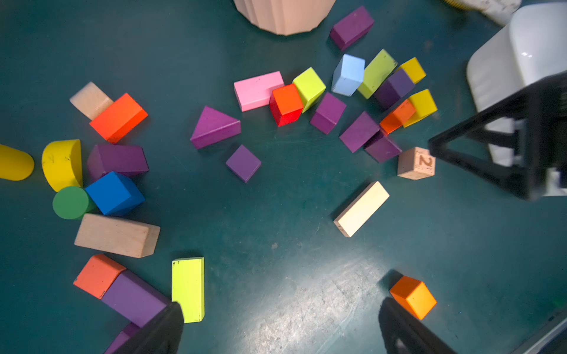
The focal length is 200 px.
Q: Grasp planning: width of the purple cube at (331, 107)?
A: about 2.9 centimeters
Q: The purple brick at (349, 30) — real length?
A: about 6.1 centimeters
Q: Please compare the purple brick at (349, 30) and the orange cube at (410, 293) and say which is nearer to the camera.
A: the orange cube
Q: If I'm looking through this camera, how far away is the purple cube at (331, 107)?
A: about 23.7 centimeters
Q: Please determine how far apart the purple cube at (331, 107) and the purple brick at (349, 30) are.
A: about 11.8 centimeters
